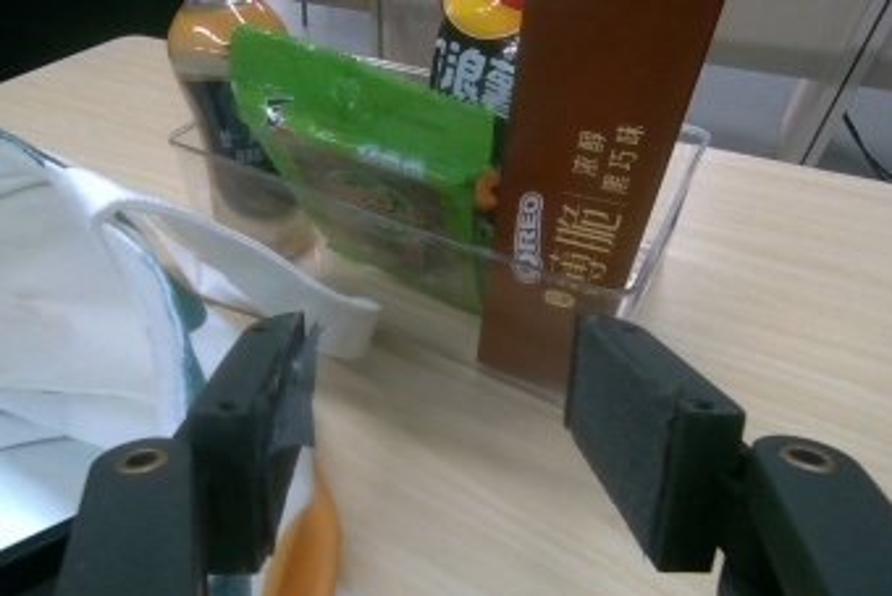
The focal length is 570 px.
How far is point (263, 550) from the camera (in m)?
0.077
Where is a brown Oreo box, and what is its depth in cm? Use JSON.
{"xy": [609, 59], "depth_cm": 16.6}
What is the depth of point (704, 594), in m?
0.210
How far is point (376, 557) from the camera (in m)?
0.223
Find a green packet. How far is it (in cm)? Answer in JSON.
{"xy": [379, 148], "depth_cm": 20.8}
